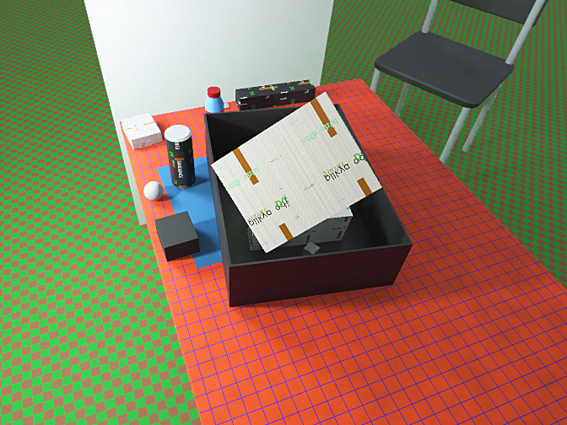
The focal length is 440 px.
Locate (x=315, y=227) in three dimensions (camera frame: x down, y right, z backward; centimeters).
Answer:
(2.7, 5.7, -80.0)

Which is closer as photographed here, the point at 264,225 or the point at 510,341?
the point at 264,225

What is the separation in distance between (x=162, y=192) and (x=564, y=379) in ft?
2.542

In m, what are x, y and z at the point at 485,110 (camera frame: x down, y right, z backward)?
(-0.457, 0.897, -2.002)

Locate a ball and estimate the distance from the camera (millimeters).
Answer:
[153,190], 869 millimeters

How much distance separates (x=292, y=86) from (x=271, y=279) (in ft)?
2.080

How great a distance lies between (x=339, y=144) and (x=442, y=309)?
357mm

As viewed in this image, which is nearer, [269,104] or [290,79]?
[269,104]

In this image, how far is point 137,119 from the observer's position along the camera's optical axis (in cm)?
102.8

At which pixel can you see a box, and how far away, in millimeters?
(274, 94), 1131 millimeters

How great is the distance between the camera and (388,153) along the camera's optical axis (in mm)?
1065

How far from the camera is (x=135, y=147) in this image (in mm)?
994

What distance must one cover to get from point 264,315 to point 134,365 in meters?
0.780

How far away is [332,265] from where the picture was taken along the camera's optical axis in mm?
715

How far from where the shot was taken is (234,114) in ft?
3.048

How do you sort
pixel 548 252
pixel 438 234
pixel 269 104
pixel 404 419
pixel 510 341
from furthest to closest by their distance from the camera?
1. pixel 548 252
2. pixel 269 104
3. pixel 438 234
4. pixel 510 341
5. pixel 404 419

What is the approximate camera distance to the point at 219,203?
0.744 m

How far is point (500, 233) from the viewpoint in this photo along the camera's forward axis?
91.8 cm

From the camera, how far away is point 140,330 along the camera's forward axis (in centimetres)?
140.0
